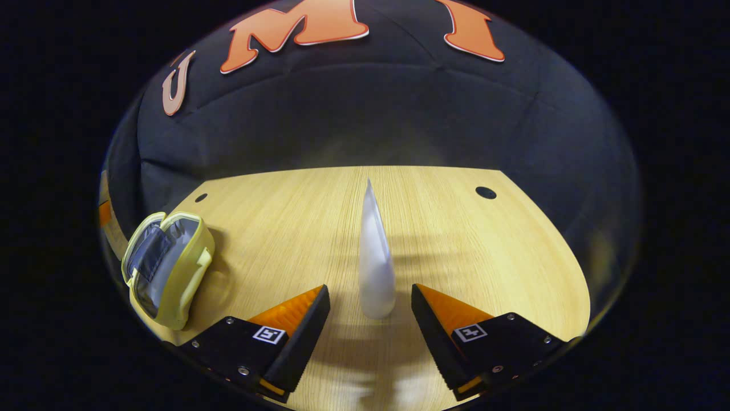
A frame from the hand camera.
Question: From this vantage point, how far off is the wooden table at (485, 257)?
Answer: around 10 inches

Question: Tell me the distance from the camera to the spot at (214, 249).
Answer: around 10 inches

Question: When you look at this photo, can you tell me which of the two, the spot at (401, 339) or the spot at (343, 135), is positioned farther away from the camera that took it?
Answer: the spot at (343, 135)

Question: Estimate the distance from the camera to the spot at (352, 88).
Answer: around 12 inches

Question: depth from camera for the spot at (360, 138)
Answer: around 17 inches

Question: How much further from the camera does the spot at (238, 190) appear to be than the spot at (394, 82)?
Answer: around 7 inches

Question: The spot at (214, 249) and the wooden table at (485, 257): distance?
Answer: around 19 inches

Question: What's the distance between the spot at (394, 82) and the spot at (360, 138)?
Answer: around 7 inches

